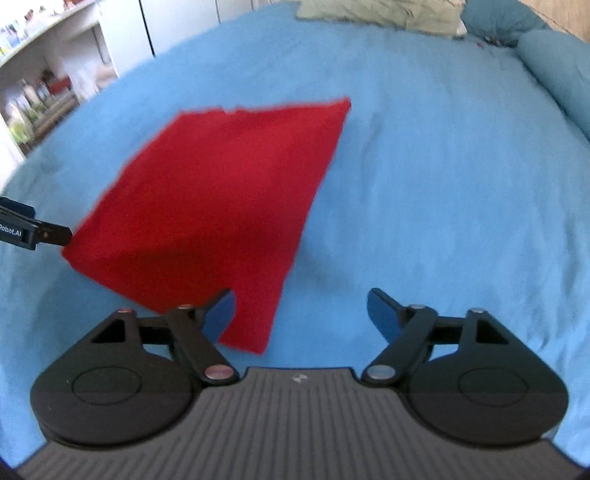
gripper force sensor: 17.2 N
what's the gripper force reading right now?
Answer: The gripper force sensor reads 17.2 N.
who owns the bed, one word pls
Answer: Unknown
Is distance camera to the pale green pillow at (379, 13) smaller than 200 cm? Answer yes or no.
Answer: Yes.
Estimate the real-world distance between the pale green pillow at (379, 13) and the spot at pixel (162, 233).
Answer: Approximately 102 cm.
At what distance from the camera does the spot at pixel (77, 257) appear?
Answer: Approximately 23 cm.
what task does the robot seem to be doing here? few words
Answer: Folding or spreading a cloth
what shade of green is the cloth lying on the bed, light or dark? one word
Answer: Red
